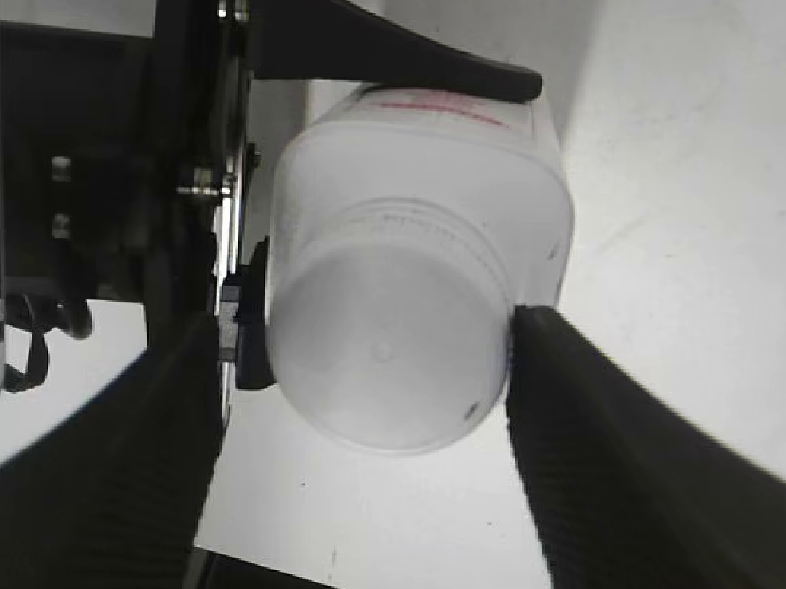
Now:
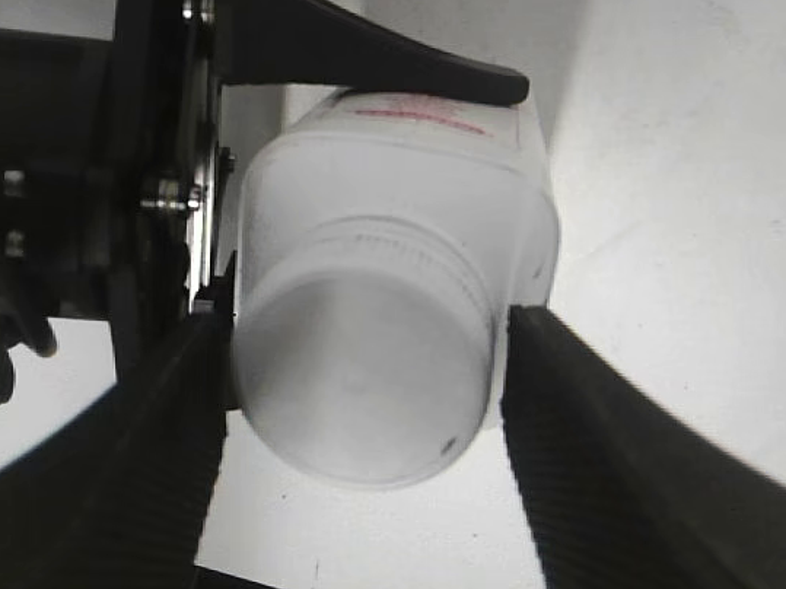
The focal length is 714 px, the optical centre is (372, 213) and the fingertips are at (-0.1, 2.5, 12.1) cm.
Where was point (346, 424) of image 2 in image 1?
[374, 391]
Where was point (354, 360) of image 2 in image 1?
[383, 329]
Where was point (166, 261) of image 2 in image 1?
[197, 248]
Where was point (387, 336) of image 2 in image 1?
[412, 302]
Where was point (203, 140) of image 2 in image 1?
[234, 133]
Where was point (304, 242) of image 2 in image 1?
[334, 222]
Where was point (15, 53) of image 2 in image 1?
[64, 47]
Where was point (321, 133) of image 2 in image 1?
[349, 123]
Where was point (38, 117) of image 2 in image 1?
[84, 108]
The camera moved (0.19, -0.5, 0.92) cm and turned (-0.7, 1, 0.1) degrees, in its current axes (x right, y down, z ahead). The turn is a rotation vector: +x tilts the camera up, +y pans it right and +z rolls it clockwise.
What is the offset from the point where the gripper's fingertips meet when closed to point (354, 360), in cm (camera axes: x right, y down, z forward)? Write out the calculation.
In image 1: (383, 329)
Lens distortion: small
Corrected for the turn = (383, 329) rotated by (0.7, -1, -0.1) degrees = (371, 320)
Shift in y = 320 - 360 = -40 px
Pixels from centre = 320 - 213 = 107 px
Depth = (focal length * move down - pixels from centre * move ahead) / shift = (714 * (-0.5) - 107 * 0.92) / (-40) = (-357 - 98.44) / (-40) = -455.44 / (-40) = 11.4 cm
Right of the camera = (x - centre x) * depth / focal length = (354 - 372) * 11.4 / 714 = -0.3 cm
Down from the camera = (y - centre y) * depth / focal length = (360 - 213) * 11.4 / 714 = 2.3 cm
From the fingertips = (right, down, depth) - fingertips = (-0.3, 2.3, 11.4) - (-0.1, 2.5, 12.1) = (-0.2, -0.2, -0.7) cm
Between the fingers? yes
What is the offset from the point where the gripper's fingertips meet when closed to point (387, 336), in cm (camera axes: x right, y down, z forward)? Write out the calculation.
In image 1: (412, 302)
Lens distortion: small
Corrected for the turn = (412, 302) rotated by (0.7, -1, -0.1) degrees = (400, 293)
Shift in y = 293 - 336 = -43 px
Pixels from centre = 293 - 213 = 80 px
Depth = (focal length * move down - pixels from centre * move ahead) / shift = (714 * (-0.5) - 80 * 0.92) / (-43) = (-357 - 73.6) / (-43) = -430.6 / (-43) = 10.0 cm
Right of the camera = (x - centre x) * depth / focal length = (387 - 372) * 10.0 / 714 = 0.2 cm
Down from the camera = (y - centre y) * depth / focal length = (336 - 213) * 10.0 / 714 = 1.7 cm
From the fingertips = (right, down, depth) - fingertips = (0.2, 1.7, 10.0) - (-0.1, 2.5, 12.1) = (0.3, -0.8, -2.1) cm
Between the fingers? maybe
